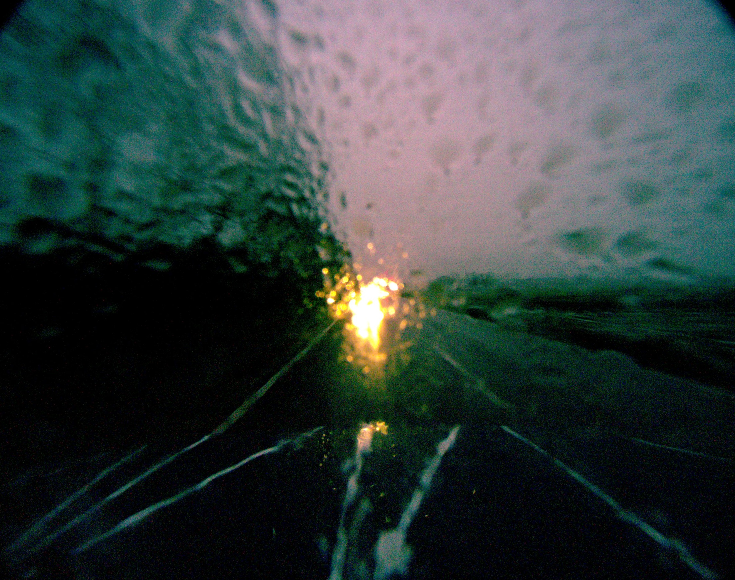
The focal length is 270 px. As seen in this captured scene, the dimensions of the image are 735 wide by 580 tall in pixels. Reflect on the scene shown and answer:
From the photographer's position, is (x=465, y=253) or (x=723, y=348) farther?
(x=723, y=348)

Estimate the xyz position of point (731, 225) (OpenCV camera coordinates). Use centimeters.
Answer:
(207, -36, 152)

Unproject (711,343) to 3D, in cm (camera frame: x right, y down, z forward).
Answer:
(1562, 242, 1212)

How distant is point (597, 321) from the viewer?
20.3 meters

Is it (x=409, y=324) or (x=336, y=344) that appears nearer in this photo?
(x=336, y=344)

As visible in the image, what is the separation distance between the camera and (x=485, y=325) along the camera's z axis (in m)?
12.0

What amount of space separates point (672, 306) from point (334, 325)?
140 ft

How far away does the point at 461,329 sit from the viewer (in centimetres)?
1059

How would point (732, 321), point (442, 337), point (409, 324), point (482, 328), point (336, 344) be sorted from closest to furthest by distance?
point (336, 344) → point (442, 337) → point (482, 328) → point (409, 324) → point (732, 321)

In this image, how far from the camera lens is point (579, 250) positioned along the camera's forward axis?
212cm

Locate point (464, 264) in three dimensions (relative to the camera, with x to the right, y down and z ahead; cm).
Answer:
(92, -24, 254)

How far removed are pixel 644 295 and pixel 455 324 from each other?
65.6 meters

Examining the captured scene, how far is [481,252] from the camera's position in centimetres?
227

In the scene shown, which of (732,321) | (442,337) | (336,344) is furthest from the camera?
(732,321)

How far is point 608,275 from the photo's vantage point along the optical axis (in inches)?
77.9

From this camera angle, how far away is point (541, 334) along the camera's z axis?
10.2 m

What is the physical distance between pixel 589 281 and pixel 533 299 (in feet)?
189

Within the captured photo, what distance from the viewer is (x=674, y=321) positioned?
1974 centimetres

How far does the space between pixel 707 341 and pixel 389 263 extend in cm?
1853

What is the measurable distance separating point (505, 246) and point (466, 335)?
7.76 metres

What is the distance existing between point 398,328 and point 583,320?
18563 mm

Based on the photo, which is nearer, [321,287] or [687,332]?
[687,332]

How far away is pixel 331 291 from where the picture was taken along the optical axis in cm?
5082
